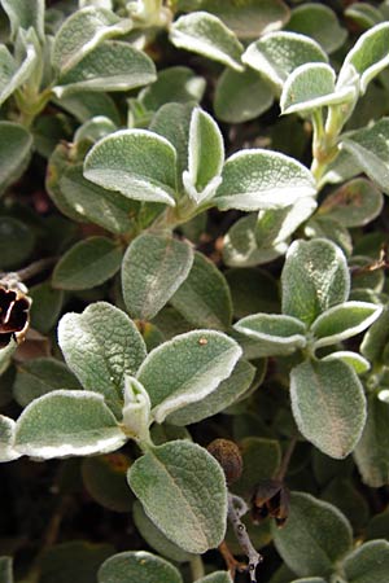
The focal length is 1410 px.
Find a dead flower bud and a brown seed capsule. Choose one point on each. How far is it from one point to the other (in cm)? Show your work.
Dead flower bud: at (271, 502), depth ≈ 32.4 cm
Brown seed capsule: at (227, 457), depth ≈ 31.7 cm
Gap across the image ≈ 1.5 cm
Depth gap = 32.4 - 31.7 = 0.7 cm
Straight-line distance = sqrt(gap across the image^2 + depth gap^2) = sqrt(1.5^2 + 0.7^2) = 1.7 cm
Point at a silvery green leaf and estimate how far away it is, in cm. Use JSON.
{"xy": [101, 350], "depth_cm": 30.3}
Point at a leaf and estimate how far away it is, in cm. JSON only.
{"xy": [68, 426], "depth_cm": 29.1}
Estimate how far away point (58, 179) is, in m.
0.346
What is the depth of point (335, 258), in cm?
32.2
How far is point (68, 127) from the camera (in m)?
0.377
